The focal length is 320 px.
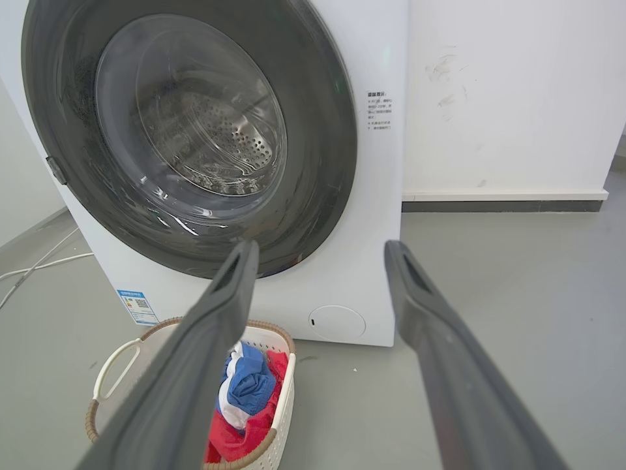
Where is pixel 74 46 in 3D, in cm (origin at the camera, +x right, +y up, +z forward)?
(-31.9, 25.2, 41.8)

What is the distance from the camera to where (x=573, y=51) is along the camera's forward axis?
79.5cm

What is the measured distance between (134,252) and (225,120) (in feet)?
1.092

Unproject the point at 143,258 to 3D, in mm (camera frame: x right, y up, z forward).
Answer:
(-336, -47, 636)

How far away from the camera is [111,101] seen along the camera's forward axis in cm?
49.4

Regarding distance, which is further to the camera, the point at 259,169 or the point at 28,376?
the point at 28,376

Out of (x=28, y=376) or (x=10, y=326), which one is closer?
(x=28, y=376)

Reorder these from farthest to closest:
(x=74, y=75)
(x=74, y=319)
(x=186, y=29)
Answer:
(x=74, y=319) > (x=74, y=75) > (x=186, y=29)

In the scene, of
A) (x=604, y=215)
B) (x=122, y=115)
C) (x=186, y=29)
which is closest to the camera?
(x=186, y=29)

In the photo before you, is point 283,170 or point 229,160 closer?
point 283,170

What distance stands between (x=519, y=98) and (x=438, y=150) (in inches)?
9.80

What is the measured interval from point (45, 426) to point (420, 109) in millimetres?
1175

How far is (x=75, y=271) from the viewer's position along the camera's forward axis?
105.9 cm

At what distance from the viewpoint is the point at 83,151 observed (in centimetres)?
50.4

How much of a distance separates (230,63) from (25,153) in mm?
1187

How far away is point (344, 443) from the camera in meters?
0.549

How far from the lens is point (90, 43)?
1.380ft

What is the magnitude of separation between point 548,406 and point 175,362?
0.717 m

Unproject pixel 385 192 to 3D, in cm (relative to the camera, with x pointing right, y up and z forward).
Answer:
(10.2, 6.1, 46.2)

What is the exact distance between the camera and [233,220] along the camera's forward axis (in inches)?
21.31

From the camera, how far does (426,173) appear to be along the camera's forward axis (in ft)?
3.433

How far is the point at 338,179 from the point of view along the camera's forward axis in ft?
1.378

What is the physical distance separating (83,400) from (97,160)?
501mm
